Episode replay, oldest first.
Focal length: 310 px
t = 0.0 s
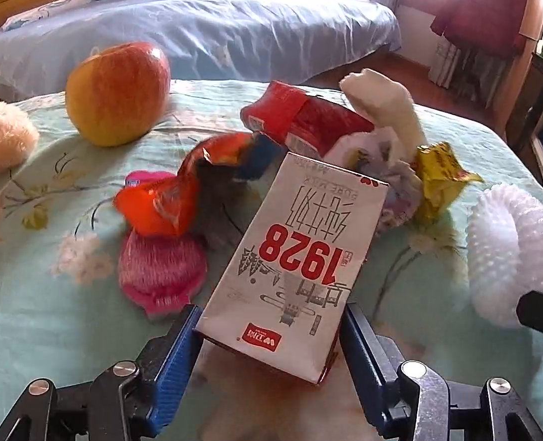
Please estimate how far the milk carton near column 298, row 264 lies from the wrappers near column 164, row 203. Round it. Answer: 0.07 metres
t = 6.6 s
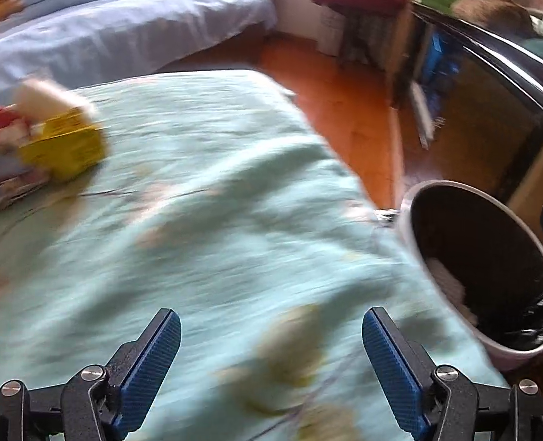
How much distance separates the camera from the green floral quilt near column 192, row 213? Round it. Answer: 0.18 metres
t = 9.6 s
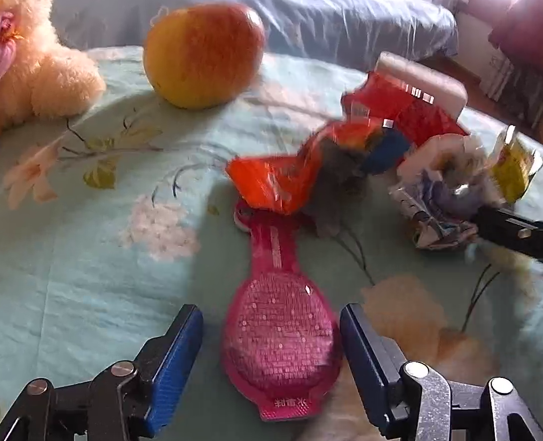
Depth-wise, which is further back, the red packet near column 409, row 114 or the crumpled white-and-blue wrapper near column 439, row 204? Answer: The red packet
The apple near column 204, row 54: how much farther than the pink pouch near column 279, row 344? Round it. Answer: 0.08 metres
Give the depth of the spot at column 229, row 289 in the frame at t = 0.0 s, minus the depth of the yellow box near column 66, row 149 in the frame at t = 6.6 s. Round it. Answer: -0.08 metres
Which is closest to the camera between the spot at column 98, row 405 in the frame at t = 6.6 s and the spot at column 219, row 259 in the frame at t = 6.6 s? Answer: The spot at column 98, row 405 in the frame at t = 6.6 s
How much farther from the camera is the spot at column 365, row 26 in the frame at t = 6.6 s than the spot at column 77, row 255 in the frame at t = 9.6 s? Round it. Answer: 1.87 metres
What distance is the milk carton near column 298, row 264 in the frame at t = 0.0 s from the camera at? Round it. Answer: 0.11 metres
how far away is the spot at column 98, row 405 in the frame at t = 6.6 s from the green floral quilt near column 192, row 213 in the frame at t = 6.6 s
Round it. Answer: 0.13 metres
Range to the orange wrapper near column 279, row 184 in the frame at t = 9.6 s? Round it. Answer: 0.14 metres
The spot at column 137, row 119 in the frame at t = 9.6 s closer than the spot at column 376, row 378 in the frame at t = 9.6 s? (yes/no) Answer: No
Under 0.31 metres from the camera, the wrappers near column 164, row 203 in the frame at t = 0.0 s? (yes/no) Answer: Yes
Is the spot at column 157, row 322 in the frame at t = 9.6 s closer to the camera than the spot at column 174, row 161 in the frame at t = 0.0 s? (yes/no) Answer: Yes
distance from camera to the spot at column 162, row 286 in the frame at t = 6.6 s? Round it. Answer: 0.15 metres
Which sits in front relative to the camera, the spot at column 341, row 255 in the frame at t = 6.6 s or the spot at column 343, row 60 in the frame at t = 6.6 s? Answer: The spot at column 341, row 255 in the frame at t = 6.6 s
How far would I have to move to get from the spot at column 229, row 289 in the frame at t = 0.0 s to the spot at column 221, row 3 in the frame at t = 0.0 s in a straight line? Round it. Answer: 0.65 metres
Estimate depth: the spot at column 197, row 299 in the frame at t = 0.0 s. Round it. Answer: 0.14 metres
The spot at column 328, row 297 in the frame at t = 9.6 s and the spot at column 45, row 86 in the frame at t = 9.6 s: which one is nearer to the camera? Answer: The spot at column 328, row 297 in the frame at t = 9.6 s
